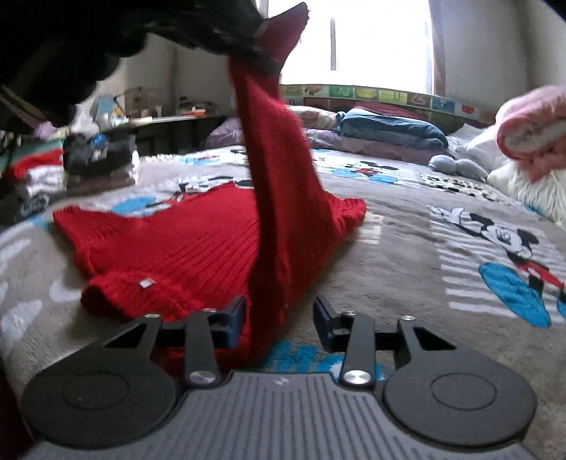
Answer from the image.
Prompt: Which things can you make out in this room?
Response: There is a red garment, a bed with a cartoon-mouse bedspread, folded bedding, a pink quilt, a pile of clothes, a window and a black gripper.

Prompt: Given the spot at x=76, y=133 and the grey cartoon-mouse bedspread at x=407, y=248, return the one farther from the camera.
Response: the spot at x=76, y=133

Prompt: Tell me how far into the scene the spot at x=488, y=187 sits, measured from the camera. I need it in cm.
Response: approximately 69.1 centimeters

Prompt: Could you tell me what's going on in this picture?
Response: Part of a red garment is being lifted off a bed by something dark at the top left, with black gripper fingers in the foreground.

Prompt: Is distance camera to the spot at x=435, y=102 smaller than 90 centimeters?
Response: no

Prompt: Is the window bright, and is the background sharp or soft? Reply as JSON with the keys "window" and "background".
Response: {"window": "bright", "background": "soft"}

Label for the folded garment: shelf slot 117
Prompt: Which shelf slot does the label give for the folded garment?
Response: The label gives shelf slot 117.

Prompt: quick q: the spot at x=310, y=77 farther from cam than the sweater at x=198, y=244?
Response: yes

